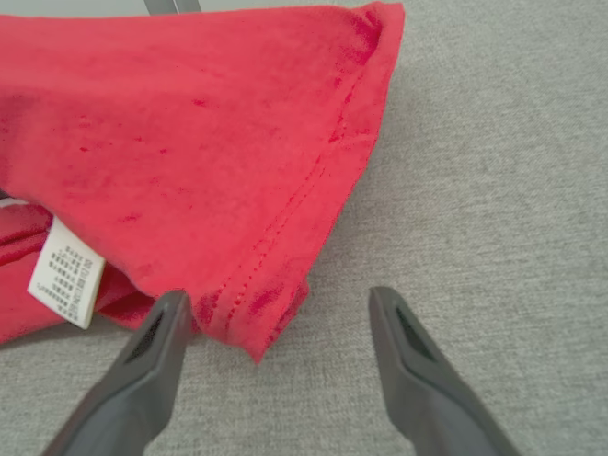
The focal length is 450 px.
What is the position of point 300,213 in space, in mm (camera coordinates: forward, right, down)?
(131, -1, -4)

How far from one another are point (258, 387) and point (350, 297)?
0.130 feet

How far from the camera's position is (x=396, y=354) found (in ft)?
0.281

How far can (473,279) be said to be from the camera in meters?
0.140

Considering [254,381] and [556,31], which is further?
[556,31]

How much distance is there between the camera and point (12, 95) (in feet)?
0.438

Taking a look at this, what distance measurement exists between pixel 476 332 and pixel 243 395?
6.8 centimetres

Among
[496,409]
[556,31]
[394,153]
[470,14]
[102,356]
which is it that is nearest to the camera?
[496,409]

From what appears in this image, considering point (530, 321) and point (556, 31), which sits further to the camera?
point (556, 31)

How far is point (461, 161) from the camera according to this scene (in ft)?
0.572

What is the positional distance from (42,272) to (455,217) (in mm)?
137

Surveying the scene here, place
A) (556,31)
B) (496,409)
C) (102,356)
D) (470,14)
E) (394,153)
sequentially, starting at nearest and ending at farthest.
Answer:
(496,409) → (102,356) → (394,153) → (556,31) → (470,14)

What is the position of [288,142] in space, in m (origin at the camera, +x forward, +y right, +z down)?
(0.156, -0.005, -0.028)

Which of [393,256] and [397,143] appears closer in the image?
[393,256]

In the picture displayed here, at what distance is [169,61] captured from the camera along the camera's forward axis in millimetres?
161

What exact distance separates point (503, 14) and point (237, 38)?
155 mm

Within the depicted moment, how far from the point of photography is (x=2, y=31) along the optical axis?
15.6 cm

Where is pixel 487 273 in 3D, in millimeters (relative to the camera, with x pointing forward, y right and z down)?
(141, 55, 14)

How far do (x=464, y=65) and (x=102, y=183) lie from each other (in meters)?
0.168

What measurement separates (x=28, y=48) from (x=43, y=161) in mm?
48

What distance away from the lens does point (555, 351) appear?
0.402ft

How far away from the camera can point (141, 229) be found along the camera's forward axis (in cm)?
13.3

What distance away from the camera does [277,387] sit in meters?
0.126
